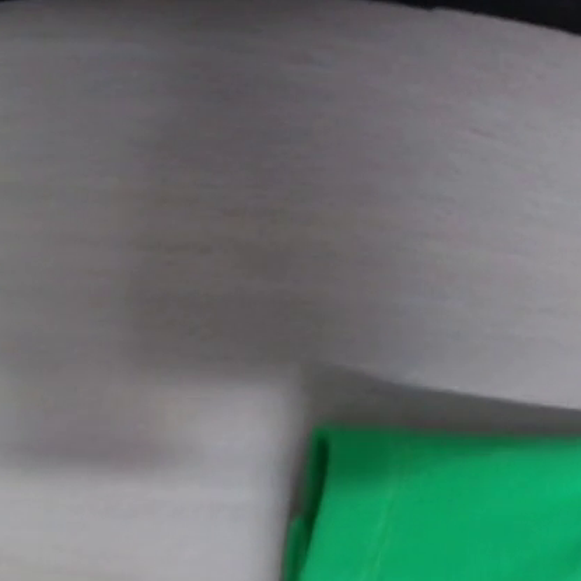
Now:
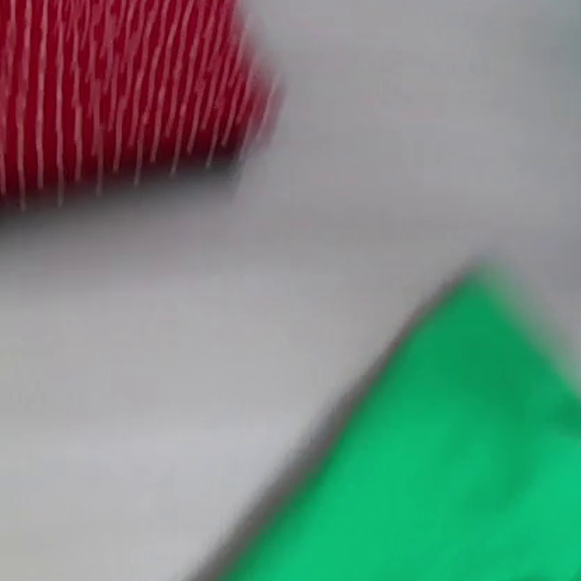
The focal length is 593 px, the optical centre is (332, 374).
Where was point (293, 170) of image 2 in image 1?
out of view
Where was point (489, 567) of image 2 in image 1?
out of view
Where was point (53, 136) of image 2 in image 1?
out of view
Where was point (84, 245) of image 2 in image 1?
[570, 113]
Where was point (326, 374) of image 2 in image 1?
out of view
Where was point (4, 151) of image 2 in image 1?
out of view
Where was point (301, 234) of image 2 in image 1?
out of view
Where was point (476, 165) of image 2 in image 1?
out of view
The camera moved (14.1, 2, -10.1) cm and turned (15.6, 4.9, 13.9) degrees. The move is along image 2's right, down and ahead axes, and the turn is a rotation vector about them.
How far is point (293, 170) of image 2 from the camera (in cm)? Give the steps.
Match in image 1: out of view, so can't triangulate
Estimated depth ≈ 27.2 cm
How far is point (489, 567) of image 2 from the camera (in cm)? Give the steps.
Match in image 1: out of view, so can't triangulate
Estimated depth ≈ 28.6 cm
